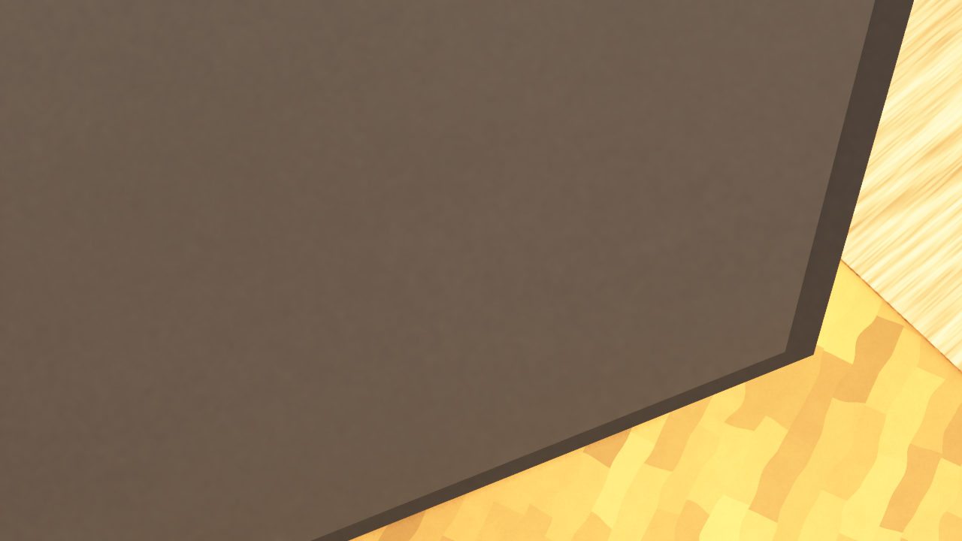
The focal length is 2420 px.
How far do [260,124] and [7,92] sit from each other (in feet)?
0.159

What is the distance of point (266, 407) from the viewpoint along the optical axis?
471 mm

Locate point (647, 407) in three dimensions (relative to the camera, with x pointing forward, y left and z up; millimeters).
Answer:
(561, -39, -32)

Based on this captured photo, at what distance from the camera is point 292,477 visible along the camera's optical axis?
1.667 ft

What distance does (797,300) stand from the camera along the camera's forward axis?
53.8 centimetres

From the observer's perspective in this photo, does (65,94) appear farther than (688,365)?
No

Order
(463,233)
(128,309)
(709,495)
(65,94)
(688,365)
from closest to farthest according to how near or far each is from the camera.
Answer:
(65,94) → (128,309) → (463,233) → (688,365) → (709,495)

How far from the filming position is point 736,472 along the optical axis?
67.6 centimetres

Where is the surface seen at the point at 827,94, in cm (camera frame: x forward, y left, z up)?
(45.1, -6.4, 3.3)

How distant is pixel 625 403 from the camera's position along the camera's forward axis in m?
0.551

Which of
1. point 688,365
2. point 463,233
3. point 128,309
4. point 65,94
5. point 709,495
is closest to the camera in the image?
point 65,94

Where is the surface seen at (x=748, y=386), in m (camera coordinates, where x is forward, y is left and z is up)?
(0.687, -0.076, -0.033)

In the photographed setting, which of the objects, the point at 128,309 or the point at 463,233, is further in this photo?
the point at 463,233

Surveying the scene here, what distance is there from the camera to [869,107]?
465mm

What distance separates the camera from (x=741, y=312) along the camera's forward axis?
1.742 ft

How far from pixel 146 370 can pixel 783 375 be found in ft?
0.959

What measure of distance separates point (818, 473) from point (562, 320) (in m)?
0.203

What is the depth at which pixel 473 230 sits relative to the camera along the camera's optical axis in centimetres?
44.0

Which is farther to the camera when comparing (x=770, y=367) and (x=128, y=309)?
(x=770, y=367)

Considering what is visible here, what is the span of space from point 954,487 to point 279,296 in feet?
0.983

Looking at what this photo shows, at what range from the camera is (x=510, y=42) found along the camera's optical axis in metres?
0.385

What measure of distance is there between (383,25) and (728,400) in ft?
1.112

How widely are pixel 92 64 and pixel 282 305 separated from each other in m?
0.101
